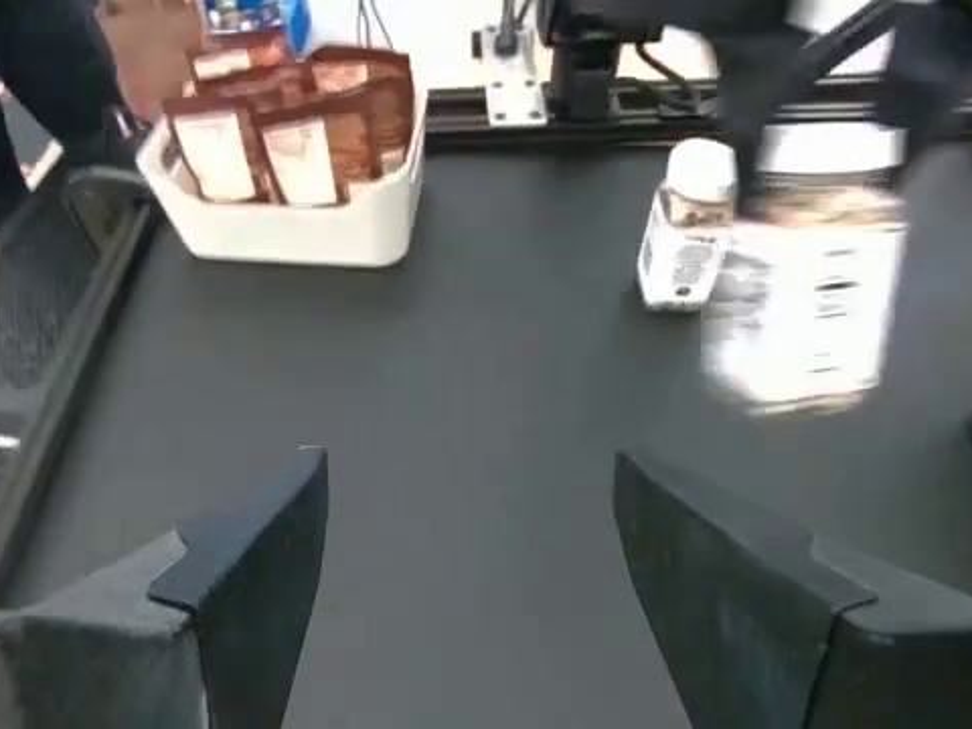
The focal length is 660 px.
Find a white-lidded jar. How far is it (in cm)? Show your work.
Position in the image: (685, 235)
Opposite edges: (667, 309), (711, 140)
Size in pixels = √((711 - 667)² + (309 - 140)²) = 175 px
Physical size ≈ 11.0 cm
Distance from the camera = focal length × physical size / size in pixels = 660 × 11.0 / 175 = 41.5 cm
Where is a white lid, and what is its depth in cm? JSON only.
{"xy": [699, 171], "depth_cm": 38.0}
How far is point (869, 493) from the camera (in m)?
0.36
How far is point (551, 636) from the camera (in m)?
0.33
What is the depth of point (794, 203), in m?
0.23
